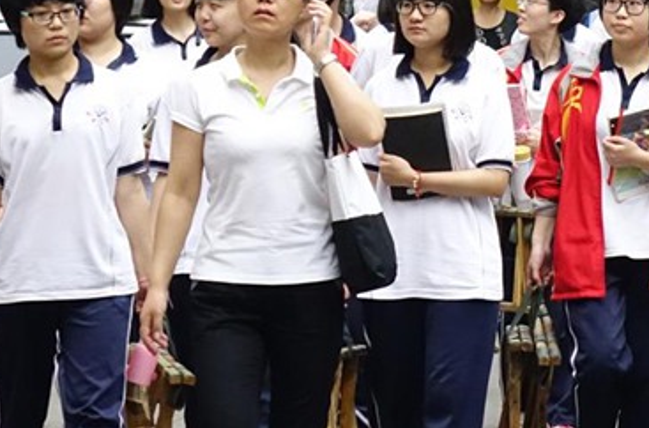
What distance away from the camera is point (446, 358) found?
7.22 meters

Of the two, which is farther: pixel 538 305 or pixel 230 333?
pixel 538 305

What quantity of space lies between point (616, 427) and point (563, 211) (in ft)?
2.77

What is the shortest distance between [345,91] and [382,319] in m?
1.34

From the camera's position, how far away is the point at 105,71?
7.01 metres

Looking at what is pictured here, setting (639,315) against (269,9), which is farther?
(639,315)

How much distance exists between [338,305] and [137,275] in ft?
2.90

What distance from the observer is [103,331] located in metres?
6.79

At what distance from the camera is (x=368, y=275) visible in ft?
20.3

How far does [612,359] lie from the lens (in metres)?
7.63

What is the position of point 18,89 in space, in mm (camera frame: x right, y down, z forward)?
(-895, -365, 6849)

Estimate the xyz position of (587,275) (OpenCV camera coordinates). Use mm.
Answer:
(864, 200, 7630)

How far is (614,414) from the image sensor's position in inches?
306

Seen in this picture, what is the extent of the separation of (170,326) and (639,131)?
181 cm

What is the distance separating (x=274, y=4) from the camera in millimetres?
6258

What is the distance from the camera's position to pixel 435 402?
725 centimetres

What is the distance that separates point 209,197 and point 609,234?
5.76ft

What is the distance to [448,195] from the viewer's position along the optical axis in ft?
23.7

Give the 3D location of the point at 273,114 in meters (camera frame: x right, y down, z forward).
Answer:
(-0.14, -0.27, 6.28)

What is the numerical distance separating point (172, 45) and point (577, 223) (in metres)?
2.15

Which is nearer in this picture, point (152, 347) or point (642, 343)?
point (152, 347)
